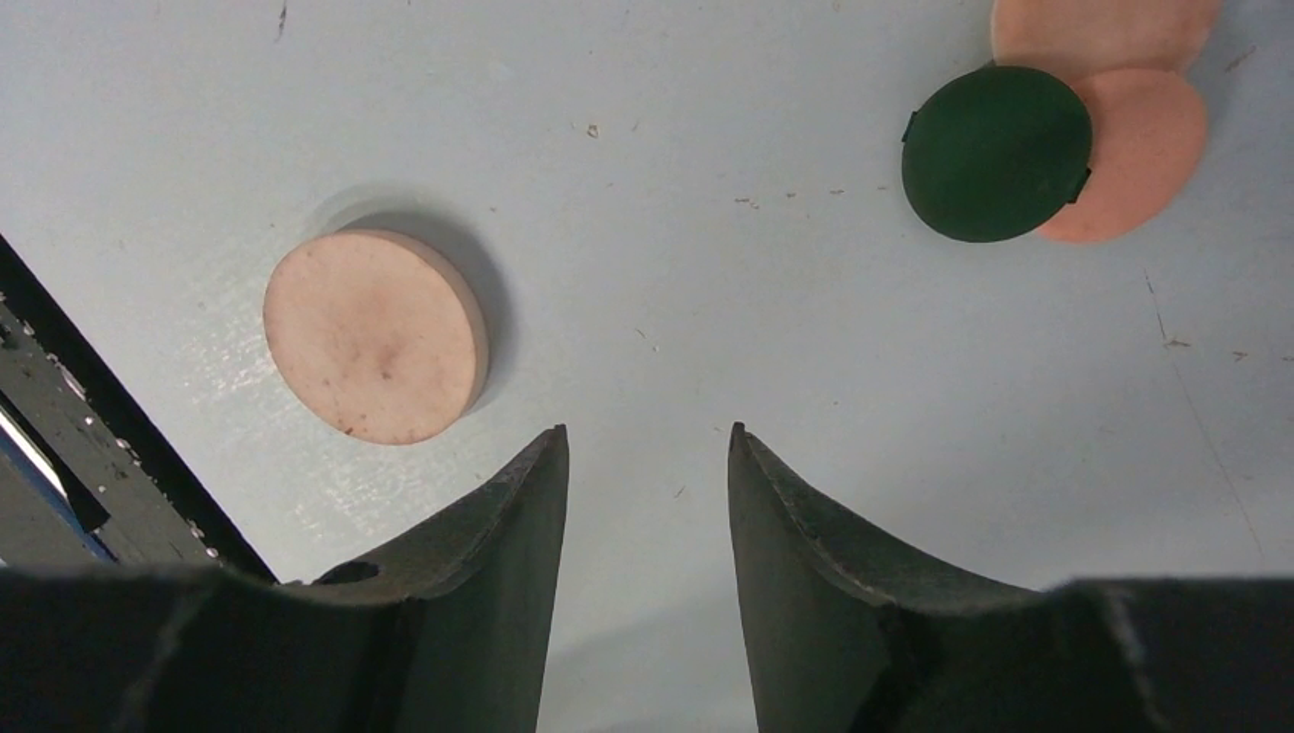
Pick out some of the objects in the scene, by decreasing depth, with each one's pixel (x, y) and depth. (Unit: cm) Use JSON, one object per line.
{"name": "beige round disc", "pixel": [376, 333], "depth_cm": 25.2}
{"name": "dark green round lid", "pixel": [995, 153], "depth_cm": 19.5}
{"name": "beige round disc", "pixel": [1151, 127], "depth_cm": 18.8}

